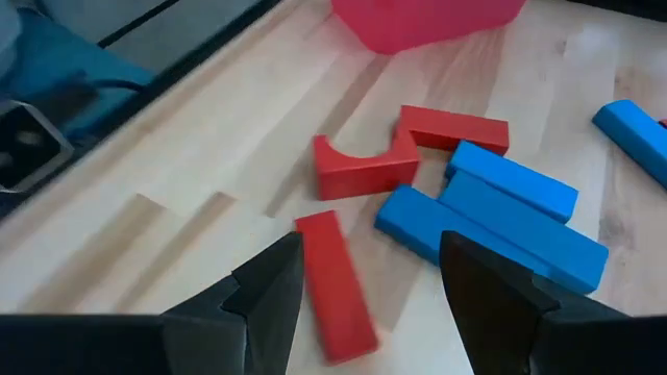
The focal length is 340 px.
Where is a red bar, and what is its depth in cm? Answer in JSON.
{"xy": [336, 283], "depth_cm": 16.6}
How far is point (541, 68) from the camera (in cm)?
29.6
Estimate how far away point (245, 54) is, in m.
0.299
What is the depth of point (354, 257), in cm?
19.1
